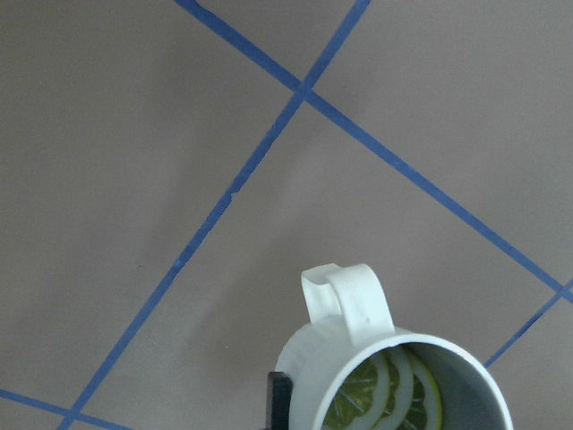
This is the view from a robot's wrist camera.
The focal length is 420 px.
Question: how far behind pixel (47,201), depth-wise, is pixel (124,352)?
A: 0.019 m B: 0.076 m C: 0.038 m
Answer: B

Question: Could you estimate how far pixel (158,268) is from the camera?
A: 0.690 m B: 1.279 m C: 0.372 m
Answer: C

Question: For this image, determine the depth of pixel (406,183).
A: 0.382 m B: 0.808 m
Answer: A

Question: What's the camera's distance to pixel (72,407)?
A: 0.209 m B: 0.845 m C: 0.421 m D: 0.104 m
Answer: C

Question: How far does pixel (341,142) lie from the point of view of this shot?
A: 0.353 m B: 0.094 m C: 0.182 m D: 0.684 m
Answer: A

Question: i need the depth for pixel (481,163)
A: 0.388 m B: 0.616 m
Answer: A

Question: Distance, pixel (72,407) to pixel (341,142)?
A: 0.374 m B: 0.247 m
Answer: A

